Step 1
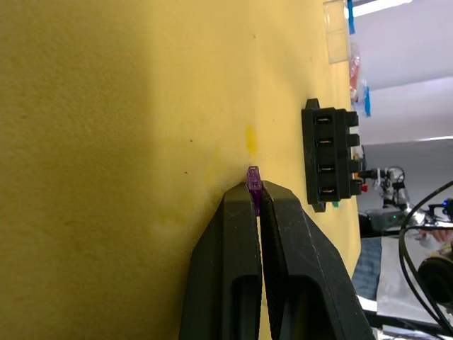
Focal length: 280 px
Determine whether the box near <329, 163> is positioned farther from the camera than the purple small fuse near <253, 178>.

yes

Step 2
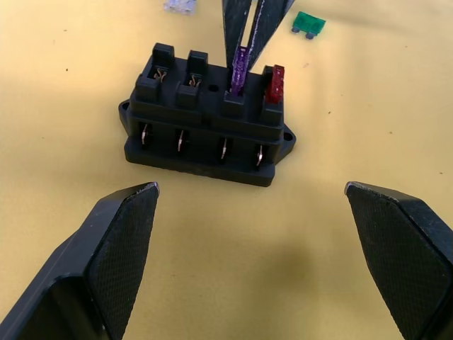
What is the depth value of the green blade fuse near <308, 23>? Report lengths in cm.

18.6 cm

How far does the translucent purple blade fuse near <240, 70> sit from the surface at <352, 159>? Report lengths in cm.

7.2 cm

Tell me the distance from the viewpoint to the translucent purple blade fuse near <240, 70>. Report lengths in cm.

11.5 cm

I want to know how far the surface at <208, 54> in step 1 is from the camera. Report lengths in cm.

9.6 cm

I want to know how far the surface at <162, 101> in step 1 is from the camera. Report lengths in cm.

7.7 cm

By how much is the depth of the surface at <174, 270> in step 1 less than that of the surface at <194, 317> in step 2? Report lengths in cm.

2.6 cm

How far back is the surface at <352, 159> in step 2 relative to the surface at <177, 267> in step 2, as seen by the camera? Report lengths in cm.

3.1 cm

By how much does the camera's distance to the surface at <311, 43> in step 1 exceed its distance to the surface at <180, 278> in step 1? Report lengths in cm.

17.5 cm

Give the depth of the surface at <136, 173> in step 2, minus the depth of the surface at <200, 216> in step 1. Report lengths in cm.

4.4 cm

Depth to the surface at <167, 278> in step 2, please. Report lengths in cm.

10.5 cm

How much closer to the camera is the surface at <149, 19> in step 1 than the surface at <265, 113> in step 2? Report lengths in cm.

3.5 cm

